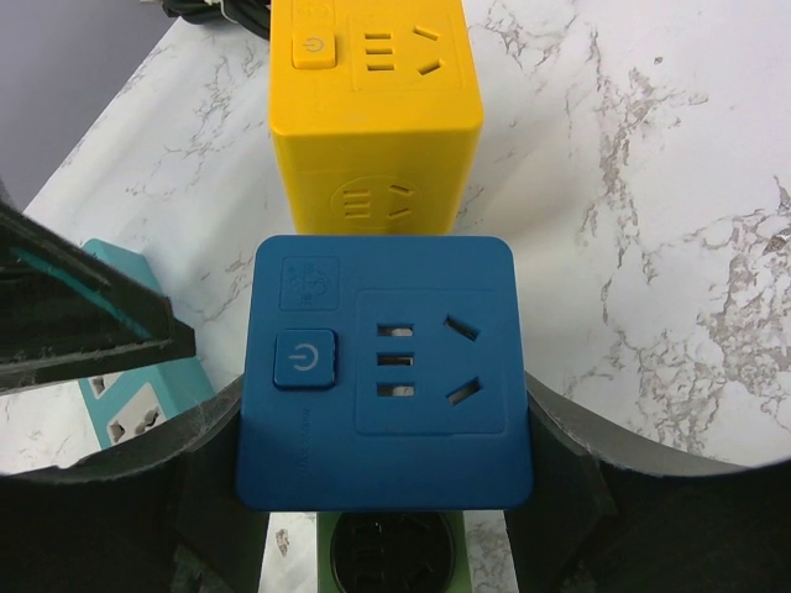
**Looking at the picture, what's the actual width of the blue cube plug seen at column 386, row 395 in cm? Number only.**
5.9

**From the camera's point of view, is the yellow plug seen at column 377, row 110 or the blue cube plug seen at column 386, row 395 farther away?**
yellow plug

